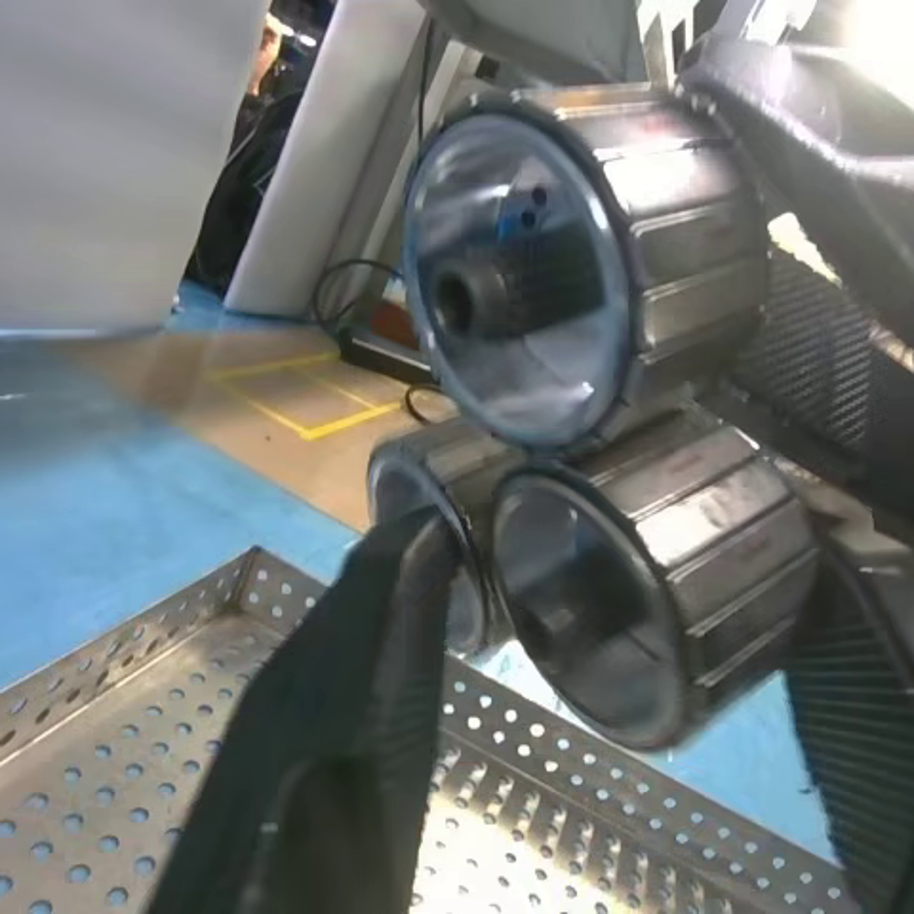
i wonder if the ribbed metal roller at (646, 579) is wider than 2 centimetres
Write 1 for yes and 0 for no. 1
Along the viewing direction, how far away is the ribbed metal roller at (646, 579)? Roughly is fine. Roughly 3 inches from the viewpoint.
